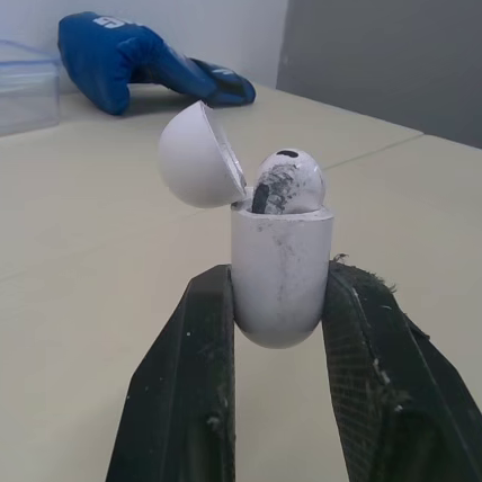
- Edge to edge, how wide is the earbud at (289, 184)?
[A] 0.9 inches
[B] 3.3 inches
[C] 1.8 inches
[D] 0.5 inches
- D
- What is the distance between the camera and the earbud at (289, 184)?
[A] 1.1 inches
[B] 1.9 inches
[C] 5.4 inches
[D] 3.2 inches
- D
